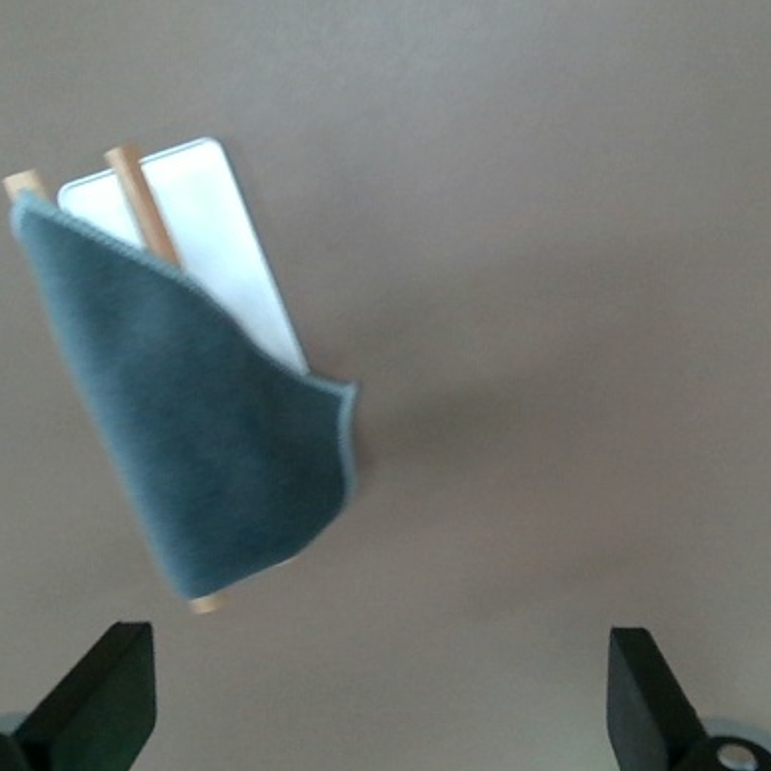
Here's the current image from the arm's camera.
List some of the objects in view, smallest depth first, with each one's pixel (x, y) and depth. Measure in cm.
- wooden stick: [16, 183], 35.5 cm
- wooden stick: [124, 161], 37.9 cm
- blue cloth: [231, 460], 41.2 cm
- white rectangular tray: [195, 189], 48.2 cm

